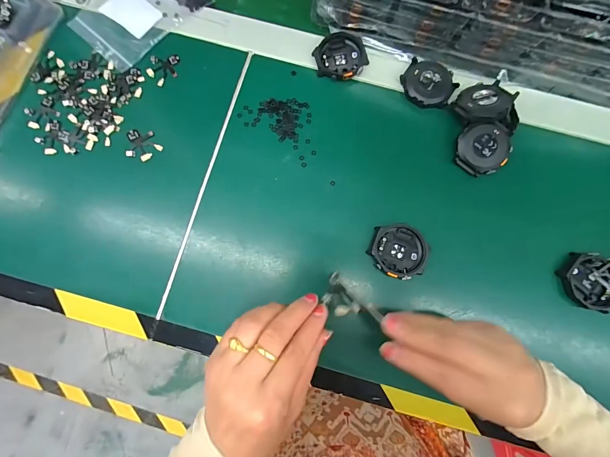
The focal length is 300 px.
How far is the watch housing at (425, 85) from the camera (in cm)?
31.0
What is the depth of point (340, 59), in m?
0.309
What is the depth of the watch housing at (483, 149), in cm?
29.5
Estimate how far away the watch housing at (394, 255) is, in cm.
28.2
